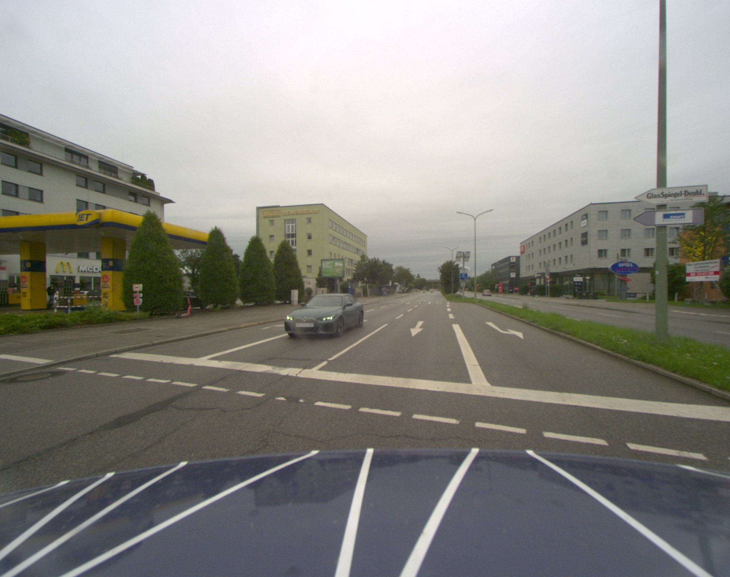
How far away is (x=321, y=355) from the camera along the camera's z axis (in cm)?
808

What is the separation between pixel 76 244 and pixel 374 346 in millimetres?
24843

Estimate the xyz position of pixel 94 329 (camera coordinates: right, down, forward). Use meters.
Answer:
(-10.61, 1.62, 12.38)

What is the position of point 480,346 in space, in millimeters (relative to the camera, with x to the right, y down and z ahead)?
(3303, 1672, 8796)

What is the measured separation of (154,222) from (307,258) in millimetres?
49088

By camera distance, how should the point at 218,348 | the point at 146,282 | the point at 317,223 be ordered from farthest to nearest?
1. the point at 317,223
2. the point at 146,282
3. the point at 218,348

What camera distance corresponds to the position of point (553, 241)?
67504mm

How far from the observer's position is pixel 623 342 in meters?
7.14

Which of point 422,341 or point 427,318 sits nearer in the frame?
point 422,341

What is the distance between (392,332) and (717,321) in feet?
56.3

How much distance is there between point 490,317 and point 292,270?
19285mm

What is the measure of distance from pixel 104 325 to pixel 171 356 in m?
7.31

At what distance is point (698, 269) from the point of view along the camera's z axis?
2348 centimetres

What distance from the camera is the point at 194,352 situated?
890 centimetres

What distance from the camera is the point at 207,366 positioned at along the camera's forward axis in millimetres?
7168

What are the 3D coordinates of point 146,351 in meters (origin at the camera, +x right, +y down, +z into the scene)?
(-6.34, 1.85, 9.13)

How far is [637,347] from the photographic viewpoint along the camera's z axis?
22.1ft

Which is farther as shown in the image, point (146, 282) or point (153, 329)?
point (146, 282)

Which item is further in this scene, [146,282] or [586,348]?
[146,282]

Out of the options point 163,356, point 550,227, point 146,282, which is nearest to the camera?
point 163,356

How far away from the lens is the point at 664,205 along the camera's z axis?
631 centimetres

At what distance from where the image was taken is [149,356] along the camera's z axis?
8.48 metres

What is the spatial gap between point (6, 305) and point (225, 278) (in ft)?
65.8
